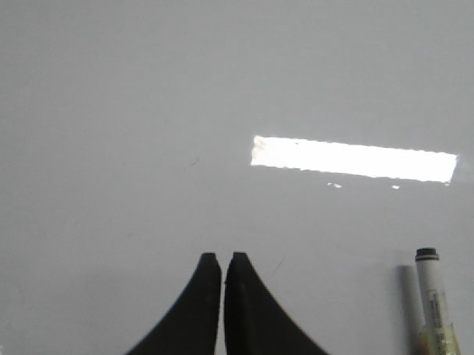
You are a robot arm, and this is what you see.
Q1. Am I, at my fingertips, closer than 0.42 m to the marker? Write 1 for yes and 0 for no.
A1. 1

